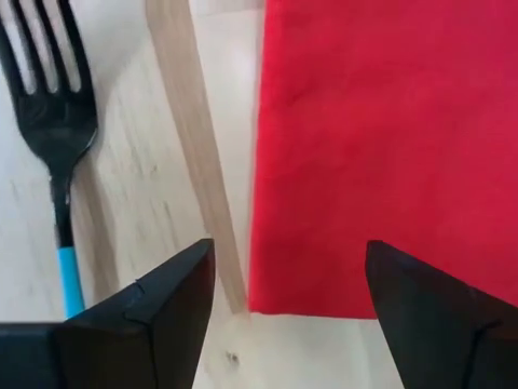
What distance is the blue-handled fork located at (54, 112) from the robot's fingertips?
A) 14.7 cm
B) 9.1 cm
C) 5.6 cm
Answer: B
What distance is the red cloth located at (403, 91) from the robot's fingertips?
A) 7.6 cm
B) 3.8 cm
C) 14.9 cm
Answer: A
